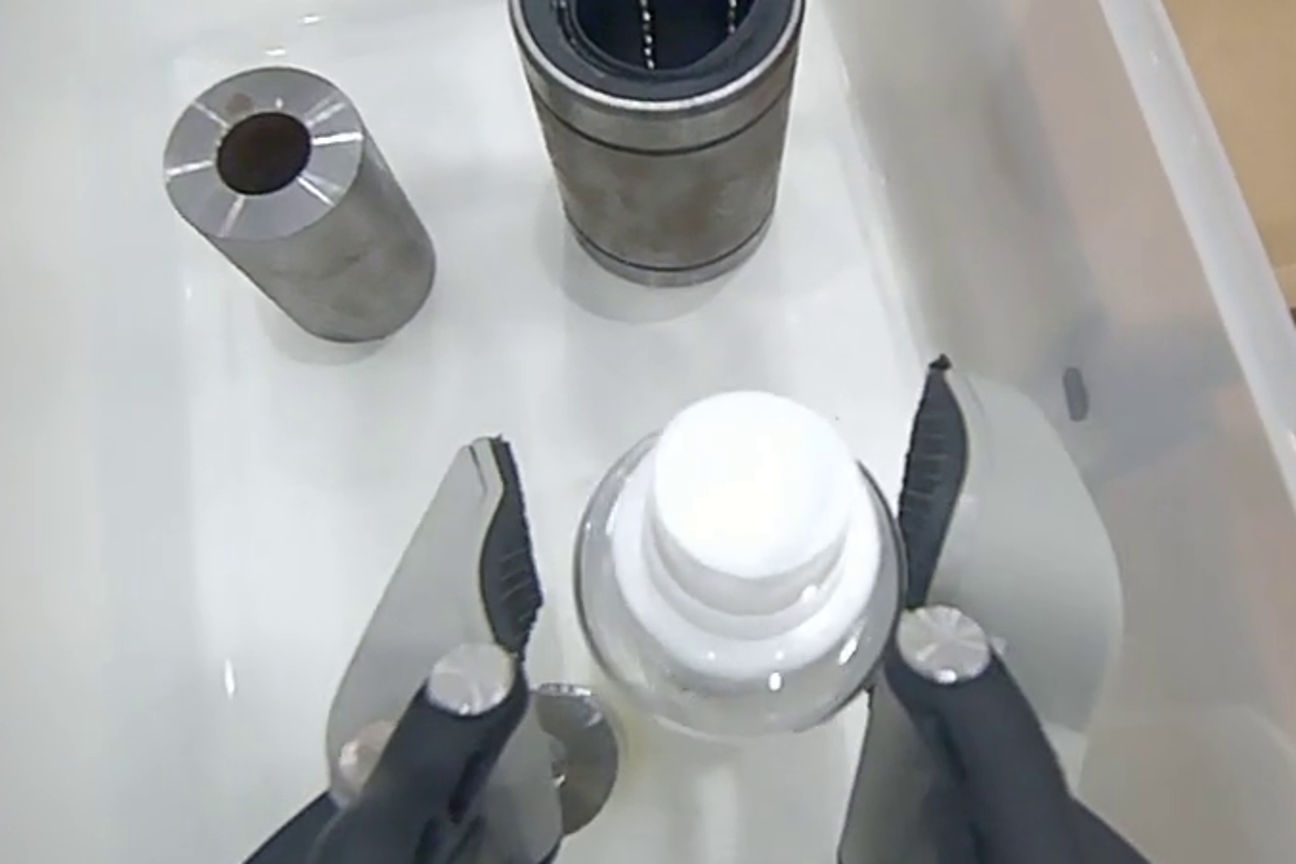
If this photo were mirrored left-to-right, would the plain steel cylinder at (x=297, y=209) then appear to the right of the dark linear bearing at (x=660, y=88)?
yes
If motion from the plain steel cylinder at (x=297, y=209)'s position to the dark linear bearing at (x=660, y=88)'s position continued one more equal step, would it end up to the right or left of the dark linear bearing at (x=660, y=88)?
right
